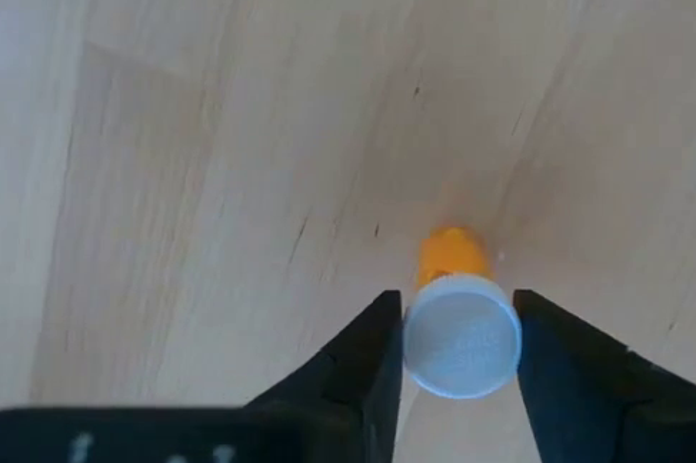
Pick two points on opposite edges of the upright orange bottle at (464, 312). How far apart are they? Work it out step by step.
Physical size ≈ 2.2 cm
Edges: (406, 312), (515, 312)
Apparent size = 515 − 406 = 109 px
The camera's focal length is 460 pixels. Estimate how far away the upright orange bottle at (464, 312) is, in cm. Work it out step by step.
Depth = focal length × physical size ÷ apparent size = 460 × 2.2 ÷ 109 = 9.3 cm
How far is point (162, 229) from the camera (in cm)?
15.4
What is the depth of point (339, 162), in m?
0.146
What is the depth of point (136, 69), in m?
0.142
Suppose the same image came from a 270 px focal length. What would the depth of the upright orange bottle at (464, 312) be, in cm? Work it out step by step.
Depth = focal length × physical size ÷ apparent size = 270 × 2.2 ÷ 109 = 5.4 cm
